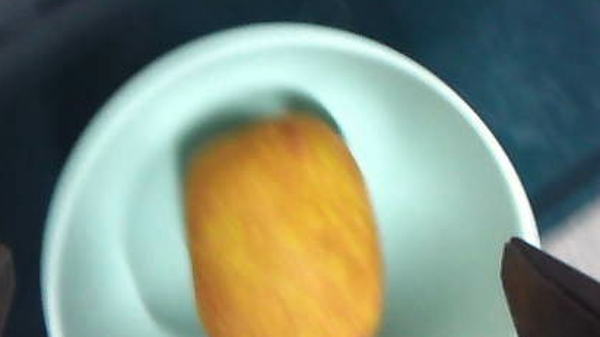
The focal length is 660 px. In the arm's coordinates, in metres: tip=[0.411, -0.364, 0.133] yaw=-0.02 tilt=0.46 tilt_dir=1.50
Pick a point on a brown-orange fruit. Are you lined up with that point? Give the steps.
Brown-orange fruit: pixel (283, 247)
Where the gripper would land: (259, 231)
Gap right in the image ≈ 0.006 m
Gap up in the image ≈ -0.004 m
Image right, in the arm's axes = (cos(yaw), sin(yaw)) = (cos(-0.02), sin(-0.02)) = (1.000, -0.020)
Image up, in the arm's axes = (-sin(yaw), cos(yaw)) = (0.020, 1.000)
Move = gap right * image right + gap up * image up = 0.006 * (1.000, -0.020) + (-0.004) * (0.020, 1.000) = (0.006, -0.004) m
Goal = tip + move = (0.411, -0.364) + (0.006, -0.004) = (0.417, -0.368) m
Length of the move = sqrt(0.006^2 + (-0.004)^2) = 0.007 m
Lined up (within 0.02 m)? 0.007 < 0.02, so yes
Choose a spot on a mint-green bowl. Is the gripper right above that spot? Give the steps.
Mint-green bowl: pixel (445, 153)
Where the gripper would land: (259, 231)
Gap right in the image ≈ 0.052 m
Gap up in the image ≈ 0.021 m
Image right, in the arm's axes = (cos(yaw), sin(yaw)) = (cos(-0.02), sin(-0.02)) = (1.000, -0.020)
Image up, in the arm's axes = (-sin(yaw), cos(yaw)) = (0.020, 1.000)
Move = gap right * image right + gap up * image up = 0.052 * (1.000, -0.020) + 0.021 * (0.020, 1.000) = (0.052, 0.020) m
Goal = tip + move = (0.411, -0.364) + (0.052, 0.020) = (0.463, -0.344) m
Length of the move = sqrt(0.052^2 + 0.020^2) = 0.056 m
Lined up (within 0.02 m)? 0.056 >= 0.02, so no
